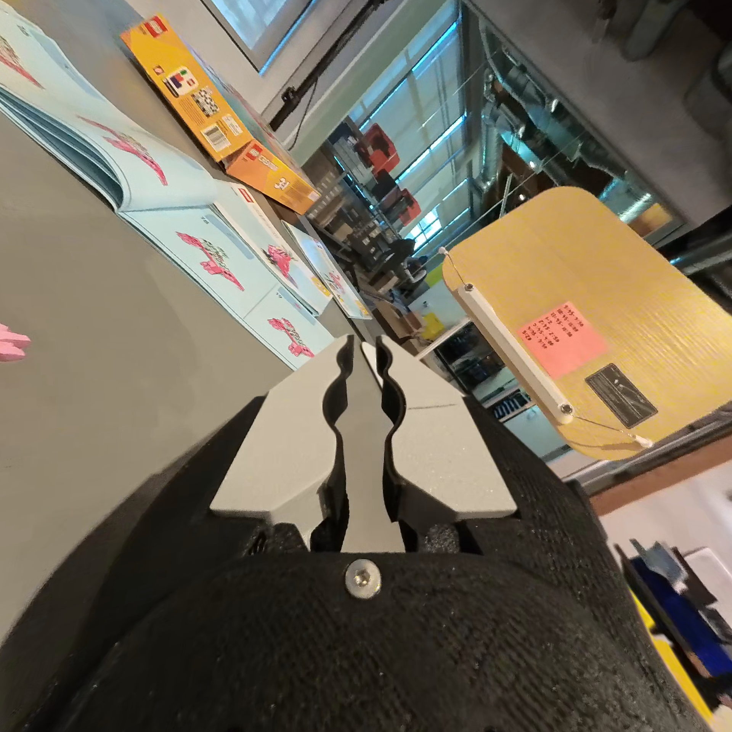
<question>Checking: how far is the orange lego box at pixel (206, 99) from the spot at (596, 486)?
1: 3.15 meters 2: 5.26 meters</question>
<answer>1</answer>
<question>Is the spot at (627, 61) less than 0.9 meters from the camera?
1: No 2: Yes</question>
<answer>1</answer>
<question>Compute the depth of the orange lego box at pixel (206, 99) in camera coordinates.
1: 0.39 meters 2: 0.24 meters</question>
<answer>1</answer>
